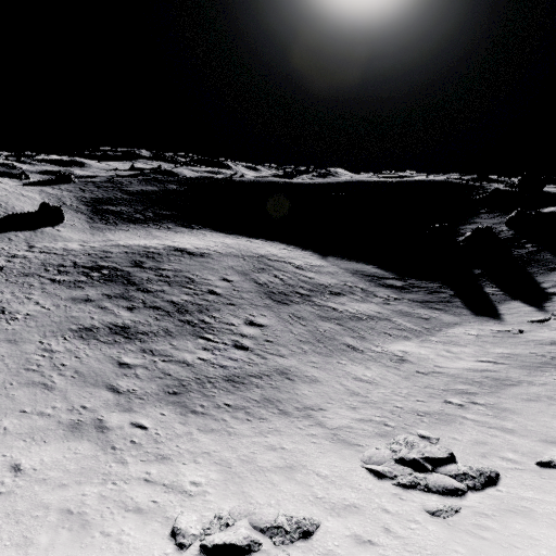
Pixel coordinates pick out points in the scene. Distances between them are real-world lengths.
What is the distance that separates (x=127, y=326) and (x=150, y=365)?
15.7 feet

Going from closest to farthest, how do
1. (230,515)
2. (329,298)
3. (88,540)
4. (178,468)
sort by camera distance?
(88,540) < (230,515) < (178,468) < (329,298)

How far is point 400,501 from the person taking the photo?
9.72 m

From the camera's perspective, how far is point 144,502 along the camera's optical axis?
906cm

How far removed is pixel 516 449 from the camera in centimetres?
1216

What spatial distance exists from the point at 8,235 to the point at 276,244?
30524mm

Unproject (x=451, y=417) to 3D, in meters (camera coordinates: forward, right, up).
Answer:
(14.22, 6.73, -5.47)

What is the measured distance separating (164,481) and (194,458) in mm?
1339

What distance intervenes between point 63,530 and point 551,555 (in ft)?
34.8

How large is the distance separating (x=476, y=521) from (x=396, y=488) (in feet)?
6.44

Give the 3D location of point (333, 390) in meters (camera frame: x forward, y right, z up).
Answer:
(16.63, 2.56, -5.28)

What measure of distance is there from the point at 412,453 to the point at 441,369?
340 inches

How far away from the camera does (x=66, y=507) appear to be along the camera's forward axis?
8.58 meters

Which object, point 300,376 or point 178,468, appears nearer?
point 178,468

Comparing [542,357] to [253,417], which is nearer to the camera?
[253,417]

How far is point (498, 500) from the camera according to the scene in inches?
384

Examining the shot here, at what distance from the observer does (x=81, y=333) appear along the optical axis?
19011 millimetres

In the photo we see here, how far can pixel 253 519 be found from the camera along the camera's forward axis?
8.74m

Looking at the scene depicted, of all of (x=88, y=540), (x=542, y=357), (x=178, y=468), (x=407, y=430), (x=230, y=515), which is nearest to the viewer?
(x=88, y=540)

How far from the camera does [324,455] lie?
38.3 feet

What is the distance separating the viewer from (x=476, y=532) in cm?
850

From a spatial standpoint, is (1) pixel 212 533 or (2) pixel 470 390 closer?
(1) pixel 212 533

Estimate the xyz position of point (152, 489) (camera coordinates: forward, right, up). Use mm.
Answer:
(9587, -3527, -5891)
